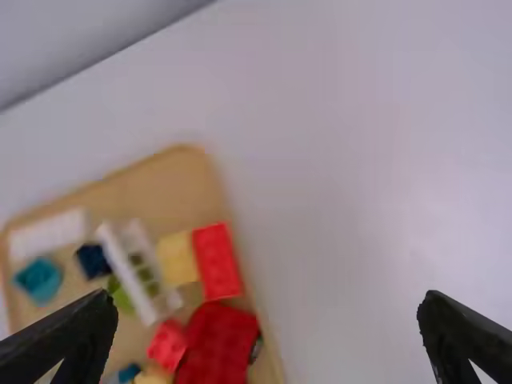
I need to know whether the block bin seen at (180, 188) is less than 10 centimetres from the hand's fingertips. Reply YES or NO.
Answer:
NO
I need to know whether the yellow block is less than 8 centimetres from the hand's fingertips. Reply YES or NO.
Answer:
NO
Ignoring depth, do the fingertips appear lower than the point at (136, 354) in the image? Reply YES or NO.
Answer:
NO
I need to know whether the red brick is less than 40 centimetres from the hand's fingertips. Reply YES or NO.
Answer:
YES
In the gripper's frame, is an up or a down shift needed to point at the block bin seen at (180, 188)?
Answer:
down
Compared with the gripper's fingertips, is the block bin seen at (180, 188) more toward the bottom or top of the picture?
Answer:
top
